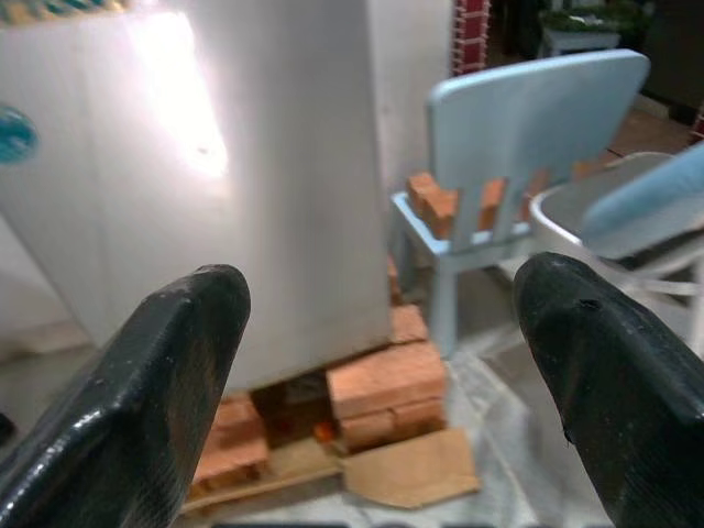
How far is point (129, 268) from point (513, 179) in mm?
629

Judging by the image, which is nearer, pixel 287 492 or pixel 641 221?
pixel 641 221

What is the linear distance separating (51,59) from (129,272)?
25.0cm

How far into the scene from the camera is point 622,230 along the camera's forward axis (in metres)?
0.579

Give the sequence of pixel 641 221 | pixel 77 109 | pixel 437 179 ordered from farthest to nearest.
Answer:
pixel 437 179 > pixel 641 221 > pixel 77 109

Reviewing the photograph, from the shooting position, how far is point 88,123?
45.5cm

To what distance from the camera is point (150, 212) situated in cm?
53.1

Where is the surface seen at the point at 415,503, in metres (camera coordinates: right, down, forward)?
(0.108, 0.426, 0.798)

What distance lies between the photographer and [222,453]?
2.788ft

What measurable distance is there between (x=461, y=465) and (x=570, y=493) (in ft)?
0.644

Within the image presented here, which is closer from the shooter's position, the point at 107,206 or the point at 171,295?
the point at 171,295

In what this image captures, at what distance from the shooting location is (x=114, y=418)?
0.056 meters

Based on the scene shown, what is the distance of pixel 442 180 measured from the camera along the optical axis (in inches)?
29.30

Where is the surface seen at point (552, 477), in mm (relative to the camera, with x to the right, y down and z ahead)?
(364, 393, 822)

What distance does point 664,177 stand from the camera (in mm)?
520

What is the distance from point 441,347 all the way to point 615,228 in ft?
1.692

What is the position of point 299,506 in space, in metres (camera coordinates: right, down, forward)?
(-0.101, 0.447, 0.826)

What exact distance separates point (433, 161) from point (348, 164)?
0.623 ft

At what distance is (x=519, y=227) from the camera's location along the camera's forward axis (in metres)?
0.894

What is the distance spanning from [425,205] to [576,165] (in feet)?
0.959

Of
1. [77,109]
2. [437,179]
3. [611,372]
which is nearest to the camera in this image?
[611,372]

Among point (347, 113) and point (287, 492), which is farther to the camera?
point (287, 492)

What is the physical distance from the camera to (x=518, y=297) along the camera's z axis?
0.102 meters
